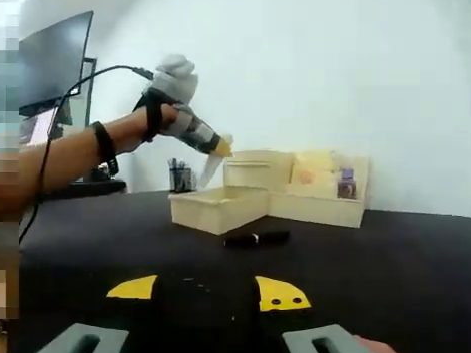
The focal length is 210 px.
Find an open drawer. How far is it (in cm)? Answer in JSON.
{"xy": [219, 210], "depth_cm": 34.2}
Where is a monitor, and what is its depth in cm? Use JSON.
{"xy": [56, 61], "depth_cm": 54.7}
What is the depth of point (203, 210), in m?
0.363
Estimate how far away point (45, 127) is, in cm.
58.9
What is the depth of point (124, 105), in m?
1.472
